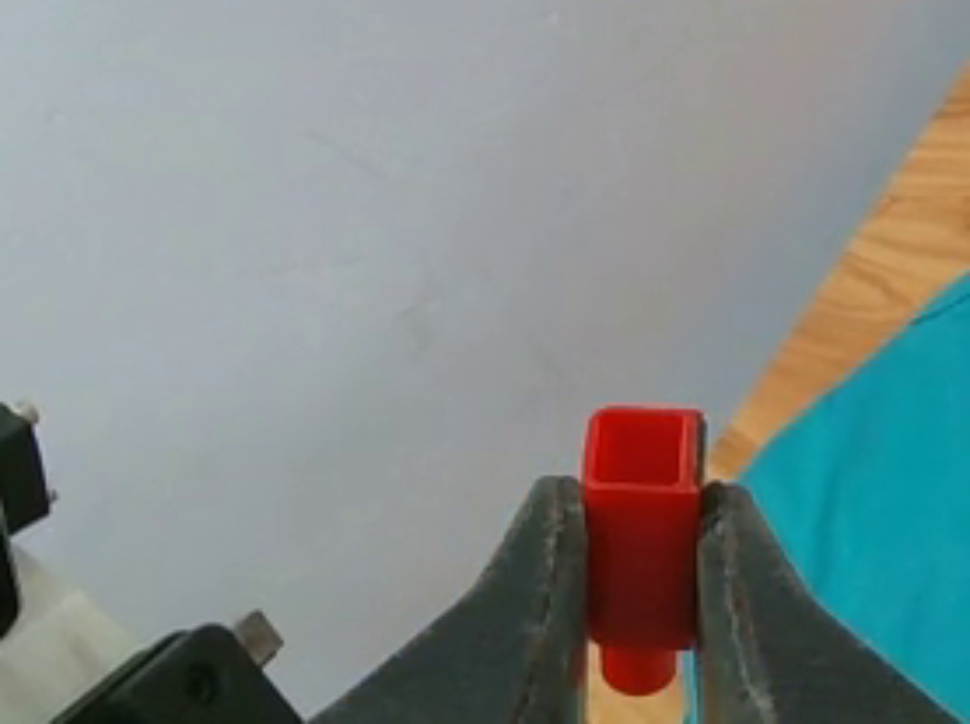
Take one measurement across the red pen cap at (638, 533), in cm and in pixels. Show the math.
Real size ≈ 3.1 cm
Endpoints: (631, 694), (645, 407)
Size in pixels = √((645 - 631)² + (694 - 407)²) = 287 px
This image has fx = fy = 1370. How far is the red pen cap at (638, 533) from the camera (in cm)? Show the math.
Distance = focal length · real size / size in pixels = 1370 · 3.1 / 287 = 14.8 cm
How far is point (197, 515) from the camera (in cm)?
75.2
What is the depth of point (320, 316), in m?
0.763
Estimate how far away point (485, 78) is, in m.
0.779
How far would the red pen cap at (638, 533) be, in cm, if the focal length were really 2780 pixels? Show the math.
Distance = focal length · real size / size in pixels = 2780 · 3.1 / 287 = 30.0 cm
